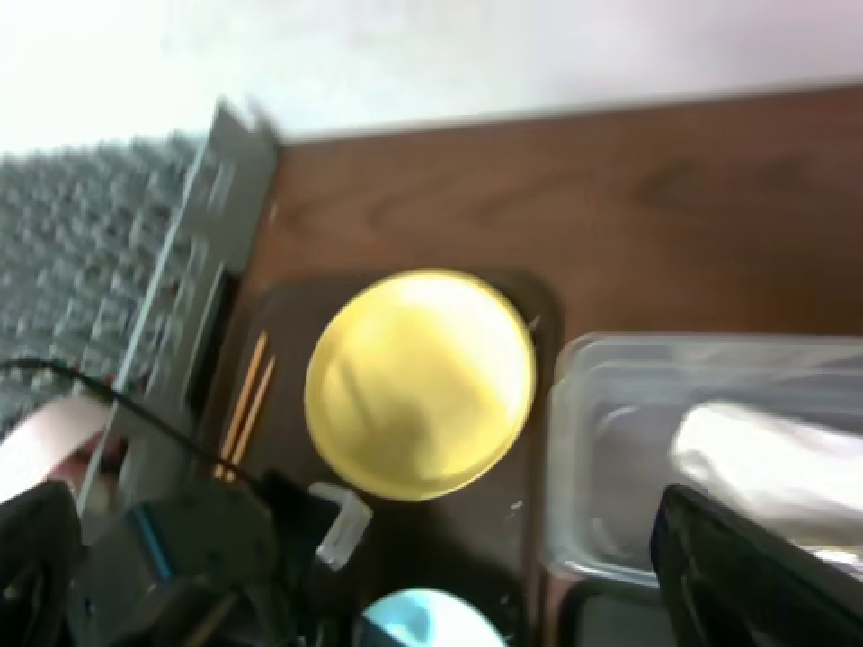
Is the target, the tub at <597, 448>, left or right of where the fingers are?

Right

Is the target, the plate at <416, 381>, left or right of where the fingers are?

Right

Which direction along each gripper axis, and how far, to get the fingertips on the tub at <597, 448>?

16.6 centimetres right / 17.9 centimetres down / 26.3 centimetres forward

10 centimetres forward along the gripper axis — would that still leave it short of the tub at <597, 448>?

Yes

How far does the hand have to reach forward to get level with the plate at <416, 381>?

Approx. 34.4 centimetres

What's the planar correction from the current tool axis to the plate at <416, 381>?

4.5 centimetres right / 17.3 centimetres down

